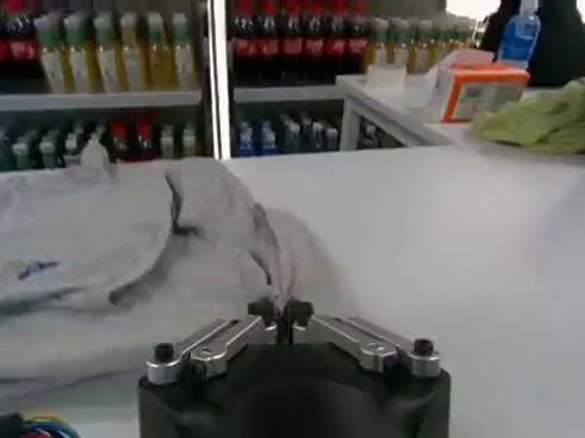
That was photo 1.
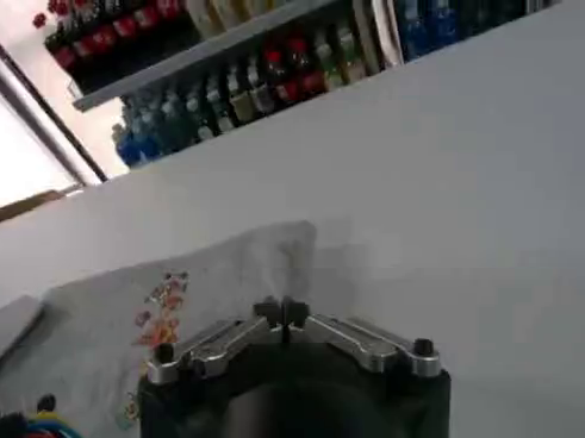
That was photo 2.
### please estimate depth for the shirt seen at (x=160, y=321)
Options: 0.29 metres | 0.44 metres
0.29 metres

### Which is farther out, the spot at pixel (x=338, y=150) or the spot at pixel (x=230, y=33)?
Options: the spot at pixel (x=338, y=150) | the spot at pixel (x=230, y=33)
the spot at pixel (x=230, y=33)

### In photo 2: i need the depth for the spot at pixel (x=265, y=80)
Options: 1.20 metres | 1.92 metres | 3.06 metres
1.20 metres

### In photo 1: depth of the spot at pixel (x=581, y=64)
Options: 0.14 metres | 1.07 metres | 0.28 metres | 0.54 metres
1.07 metres

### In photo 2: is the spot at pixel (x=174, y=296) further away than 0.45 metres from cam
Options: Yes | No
No

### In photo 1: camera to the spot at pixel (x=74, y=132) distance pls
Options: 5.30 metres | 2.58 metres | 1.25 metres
1.25 metres

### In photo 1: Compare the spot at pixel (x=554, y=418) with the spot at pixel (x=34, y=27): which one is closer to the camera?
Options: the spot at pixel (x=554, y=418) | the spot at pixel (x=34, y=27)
the spot at pixel (x=554, y=418)

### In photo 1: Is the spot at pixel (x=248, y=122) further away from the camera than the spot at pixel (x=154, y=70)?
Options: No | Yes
Yes

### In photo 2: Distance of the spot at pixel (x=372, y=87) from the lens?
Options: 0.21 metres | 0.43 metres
0.43 metres

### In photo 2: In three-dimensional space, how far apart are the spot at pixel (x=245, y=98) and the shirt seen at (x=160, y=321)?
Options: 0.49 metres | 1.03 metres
1.03 metres

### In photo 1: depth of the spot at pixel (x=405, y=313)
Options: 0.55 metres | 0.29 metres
0.29 metres

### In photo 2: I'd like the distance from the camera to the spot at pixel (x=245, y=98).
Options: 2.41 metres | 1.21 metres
1.21 metres

